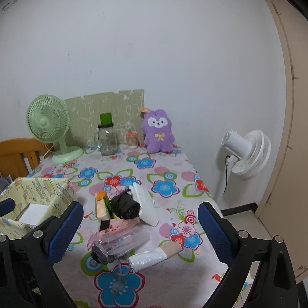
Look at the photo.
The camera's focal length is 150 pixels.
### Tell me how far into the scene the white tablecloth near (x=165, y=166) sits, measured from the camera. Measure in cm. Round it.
Its depth is about 54 cm.

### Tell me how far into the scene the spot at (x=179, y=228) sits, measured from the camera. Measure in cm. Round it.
Its depth is about 28 cm.

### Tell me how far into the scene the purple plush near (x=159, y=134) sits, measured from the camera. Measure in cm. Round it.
Its depth is about 65 cm.

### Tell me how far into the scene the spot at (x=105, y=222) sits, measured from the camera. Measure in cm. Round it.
Its depth is about 22 cm.

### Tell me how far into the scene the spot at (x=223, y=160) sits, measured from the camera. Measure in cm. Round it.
Its depth is about 89 cm.

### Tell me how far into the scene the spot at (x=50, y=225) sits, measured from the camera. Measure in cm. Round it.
Its depth is about 6 cm.

